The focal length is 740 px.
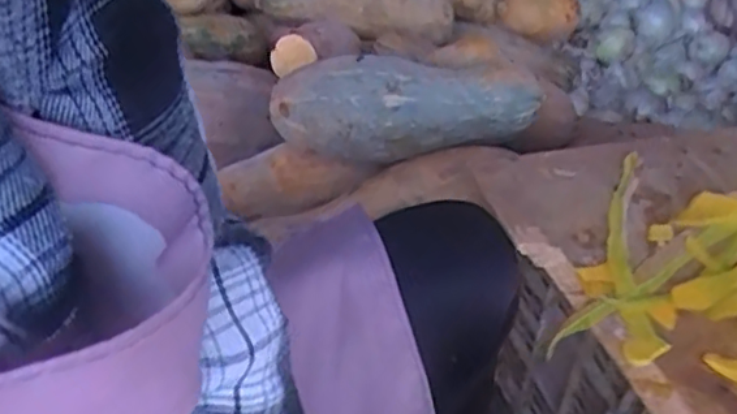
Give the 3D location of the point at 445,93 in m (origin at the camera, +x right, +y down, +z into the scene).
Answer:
(0.094, -0.138, 0.892)

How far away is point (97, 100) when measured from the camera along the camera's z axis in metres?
0.210

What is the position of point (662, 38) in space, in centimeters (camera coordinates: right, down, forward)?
(58.4, -33.5, 146.2)

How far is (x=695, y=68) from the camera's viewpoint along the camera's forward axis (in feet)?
4.476

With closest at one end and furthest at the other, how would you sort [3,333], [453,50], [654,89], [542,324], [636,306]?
[3,333], [636,306], [542,324], [453,50], [654,89]

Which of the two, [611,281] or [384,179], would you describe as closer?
[611,281]

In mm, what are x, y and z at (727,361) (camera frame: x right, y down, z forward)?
(260, 112, 533)

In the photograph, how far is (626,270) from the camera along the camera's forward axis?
599 millimetres

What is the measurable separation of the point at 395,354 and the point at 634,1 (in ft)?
4.393

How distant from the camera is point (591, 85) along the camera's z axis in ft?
4.681

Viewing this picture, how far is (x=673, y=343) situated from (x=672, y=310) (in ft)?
0.111

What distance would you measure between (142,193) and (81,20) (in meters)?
0.050

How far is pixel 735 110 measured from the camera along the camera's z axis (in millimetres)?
1259

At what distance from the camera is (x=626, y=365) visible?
53.1 cm

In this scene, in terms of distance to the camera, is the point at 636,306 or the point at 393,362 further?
the point at 636,306

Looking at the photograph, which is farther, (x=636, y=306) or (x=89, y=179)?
(x=636, y=306)

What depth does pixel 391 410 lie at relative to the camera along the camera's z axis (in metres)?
0.429

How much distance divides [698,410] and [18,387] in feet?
1.577

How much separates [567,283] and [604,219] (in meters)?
0.091

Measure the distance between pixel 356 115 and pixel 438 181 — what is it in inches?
5.02

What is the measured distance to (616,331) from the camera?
55.4 centimetres

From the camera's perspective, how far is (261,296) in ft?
0.875

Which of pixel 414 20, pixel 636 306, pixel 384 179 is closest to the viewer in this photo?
pixel 636 306
